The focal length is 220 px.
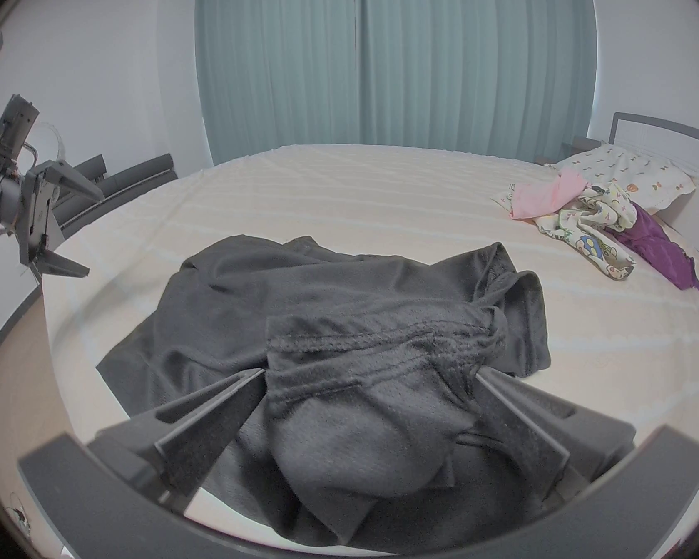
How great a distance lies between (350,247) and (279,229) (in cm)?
11.4

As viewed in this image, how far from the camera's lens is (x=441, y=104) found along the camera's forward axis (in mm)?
1059

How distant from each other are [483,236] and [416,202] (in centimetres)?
13.7

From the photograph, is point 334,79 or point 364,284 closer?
point 364,284

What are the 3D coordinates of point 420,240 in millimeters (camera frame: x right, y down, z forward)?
(86, -46, 251)

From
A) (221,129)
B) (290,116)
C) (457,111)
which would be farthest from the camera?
(221,129)

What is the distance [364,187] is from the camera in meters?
0.420

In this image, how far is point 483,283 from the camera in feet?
0.462

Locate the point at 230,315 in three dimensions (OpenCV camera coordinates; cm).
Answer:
(-8.5, 2.7, 14.4)

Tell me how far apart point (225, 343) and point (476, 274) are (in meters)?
0.182

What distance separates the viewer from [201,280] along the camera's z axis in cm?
16.8

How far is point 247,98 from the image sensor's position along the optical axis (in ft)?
4.597

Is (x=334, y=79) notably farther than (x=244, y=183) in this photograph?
Yes

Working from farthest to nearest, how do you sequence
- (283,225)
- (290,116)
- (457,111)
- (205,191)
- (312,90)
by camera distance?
(290,116)
(312,90)
(457,111)
(205,191)
(283,225)

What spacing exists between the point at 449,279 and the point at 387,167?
20.84 inches

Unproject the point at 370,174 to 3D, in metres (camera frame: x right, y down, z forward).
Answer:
(0.052, -0.265, 0.508)

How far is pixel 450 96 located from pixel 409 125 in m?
0.341

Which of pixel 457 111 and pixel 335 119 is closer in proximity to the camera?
pixel 457 111

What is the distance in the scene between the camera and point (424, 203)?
346 mm

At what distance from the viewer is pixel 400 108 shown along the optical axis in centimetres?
116.2

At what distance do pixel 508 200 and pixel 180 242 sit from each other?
57.5 centimetres

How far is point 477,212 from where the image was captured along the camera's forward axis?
1.037ft

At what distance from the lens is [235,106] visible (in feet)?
4.840
